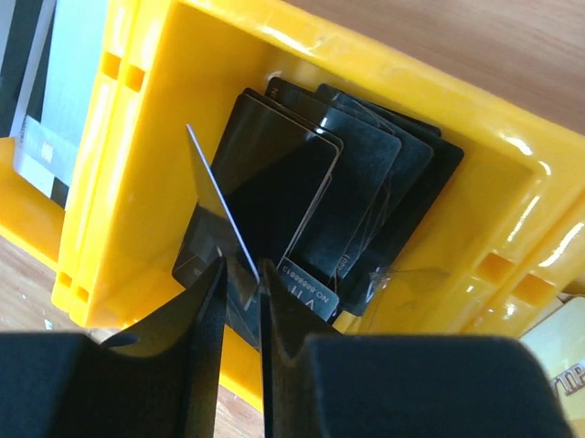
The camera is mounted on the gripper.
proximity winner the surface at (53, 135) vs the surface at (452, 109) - The surface at (452, 109)
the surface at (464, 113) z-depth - 9.5 centimetres
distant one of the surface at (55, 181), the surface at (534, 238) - The surface at (55, 181)
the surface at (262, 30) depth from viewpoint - 9.9 centimetres
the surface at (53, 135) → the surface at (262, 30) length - 16.4 centimetres
